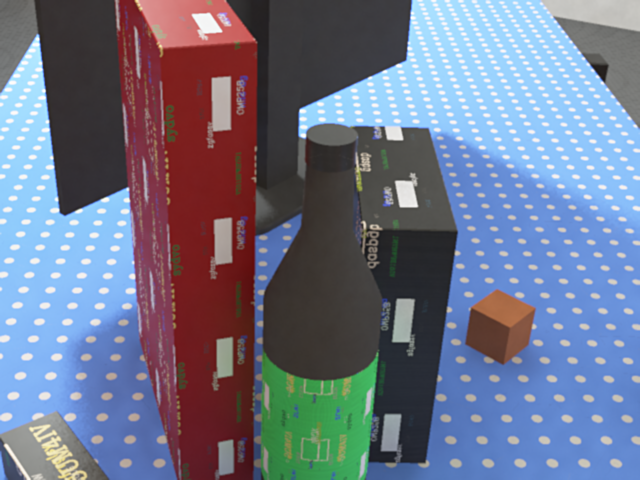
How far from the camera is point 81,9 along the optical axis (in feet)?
2.687

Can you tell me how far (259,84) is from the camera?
1.026 m

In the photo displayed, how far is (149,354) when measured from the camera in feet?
2.583

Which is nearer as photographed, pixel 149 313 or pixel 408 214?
pixel 408 214

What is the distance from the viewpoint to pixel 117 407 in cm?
77.9

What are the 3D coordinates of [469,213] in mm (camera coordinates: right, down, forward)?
(171, -30, 1079)

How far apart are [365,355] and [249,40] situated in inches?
8.12

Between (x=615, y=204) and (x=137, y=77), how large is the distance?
2.227 ft

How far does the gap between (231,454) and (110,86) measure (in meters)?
0.375

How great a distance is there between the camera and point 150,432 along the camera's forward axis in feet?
2.480

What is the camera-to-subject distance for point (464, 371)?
2.748 ft

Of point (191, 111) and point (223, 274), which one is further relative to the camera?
point (223, 274)

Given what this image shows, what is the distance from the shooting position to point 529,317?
2.787 feet

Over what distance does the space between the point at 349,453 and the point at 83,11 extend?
45.1 centimetres

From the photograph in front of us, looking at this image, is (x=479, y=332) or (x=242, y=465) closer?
(x=242, y=465)

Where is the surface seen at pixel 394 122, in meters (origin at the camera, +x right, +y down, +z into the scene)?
(0.101, -0.159, 1.282)

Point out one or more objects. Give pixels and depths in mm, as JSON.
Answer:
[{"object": "box", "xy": [406, 278], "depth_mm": 646}]

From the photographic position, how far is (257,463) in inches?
28.82
